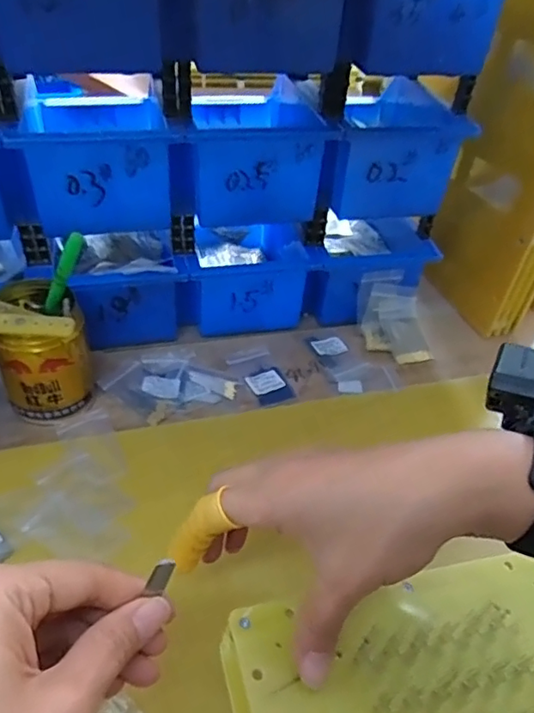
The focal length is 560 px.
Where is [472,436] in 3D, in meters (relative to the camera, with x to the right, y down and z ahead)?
(0.082, 0.032, 0.224)

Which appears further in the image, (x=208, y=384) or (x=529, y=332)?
(x=529, y=332)

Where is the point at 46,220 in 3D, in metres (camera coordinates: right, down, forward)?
(-0.158, -0.098, 0.404)

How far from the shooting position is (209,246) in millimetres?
601

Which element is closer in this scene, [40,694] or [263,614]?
[40,694]

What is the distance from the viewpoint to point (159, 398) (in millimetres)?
446

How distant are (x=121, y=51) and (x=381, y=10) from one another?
167 mm

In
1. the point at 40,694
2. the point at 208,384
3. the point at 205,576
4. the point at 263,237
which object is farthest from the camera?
the point at 263,237

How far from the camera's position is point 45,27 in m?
0.33

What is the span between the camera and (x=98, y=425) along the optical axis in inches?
16.33

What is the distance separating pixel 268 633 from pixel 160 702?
0.07 metres

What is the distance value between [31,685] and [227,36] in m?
0.35

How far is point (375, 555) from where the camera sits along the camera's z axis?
0.754 feet

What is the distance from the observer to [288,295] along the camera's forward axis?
0.50 meters

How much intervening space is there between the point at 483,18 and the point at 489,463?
12.77 inches

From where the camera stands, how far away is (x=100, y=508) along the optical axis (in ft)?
1.19

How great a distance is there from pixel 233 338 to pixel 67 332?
175 mm

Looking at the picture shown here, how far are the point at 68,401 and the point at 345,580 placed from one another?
0.26 m

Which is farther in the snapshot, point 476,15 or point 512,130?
point 512,130

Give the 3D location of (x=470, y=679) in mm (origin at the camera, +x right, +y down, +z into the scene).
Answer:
(96, 153, 266)

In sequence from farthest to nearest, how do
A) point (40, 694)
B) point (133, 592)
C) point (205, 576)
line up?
point (205, 576) > point (133, 592) > point (40, 694)

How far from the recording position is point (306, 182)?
16.95 inches

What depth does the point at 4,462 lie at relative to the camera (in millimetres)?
387
